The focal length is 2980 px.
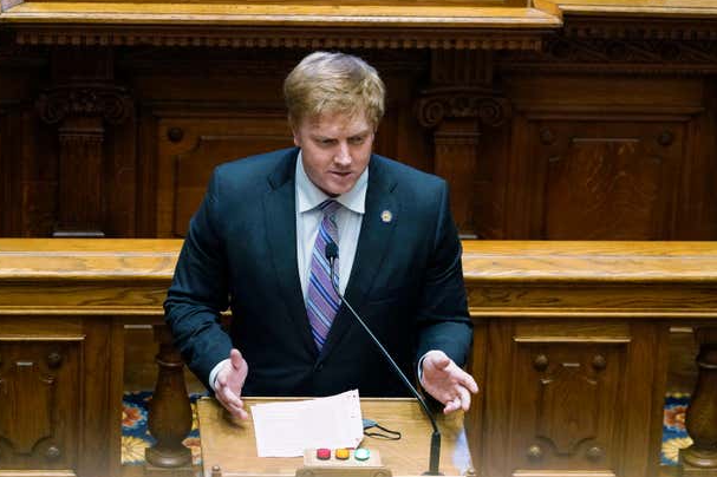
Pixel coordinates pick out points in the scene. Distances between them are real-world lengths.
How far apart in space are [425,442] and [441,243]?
97 cm

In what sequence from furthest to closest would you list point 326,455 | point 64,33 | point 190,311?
point 64,33
point 190,311
point 326,455

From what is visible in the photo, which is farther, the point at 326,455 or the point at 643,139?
the point at 643,139

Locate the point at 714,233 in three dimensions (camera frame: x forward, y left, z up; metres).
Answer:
(11.81, -1.41, 0.02)

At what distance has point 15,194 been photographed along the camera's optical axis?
11.2 m

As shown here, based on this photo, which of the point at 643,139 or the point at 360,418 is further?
the point at 643,139

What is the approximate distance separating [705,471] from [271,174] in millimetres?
1772

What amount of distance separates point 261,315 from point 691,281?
1491 mm

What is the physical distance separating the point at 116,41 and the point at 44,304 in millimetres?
3579

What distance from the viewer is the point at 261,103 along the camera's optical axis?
11.2 m

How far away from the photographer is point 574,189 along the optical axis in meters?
11.7

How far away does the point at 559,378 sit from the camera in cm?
730

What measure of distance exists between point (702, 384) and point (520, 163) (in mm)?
4321

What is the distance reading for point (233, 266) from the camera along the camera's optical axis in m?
6.09

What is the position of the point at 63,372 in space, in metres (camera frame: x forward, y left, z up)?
(7.04, 0.70, -0.32)

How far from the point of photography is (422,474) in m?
5.00

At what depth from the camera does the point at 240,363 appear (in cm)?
537

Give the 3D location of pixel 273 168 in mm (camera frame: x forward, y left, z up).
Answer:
(6176, 176, 146)

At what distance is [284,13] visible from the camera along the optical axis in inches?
414

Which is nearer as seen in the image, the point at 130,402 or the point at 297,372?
the point at 297,372

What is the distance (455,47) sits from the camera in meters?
10.7

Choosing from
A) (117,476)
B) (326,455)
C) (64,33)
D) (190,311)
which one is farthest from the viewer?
(64,33)

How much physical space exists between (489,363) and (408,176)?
1.15 metres
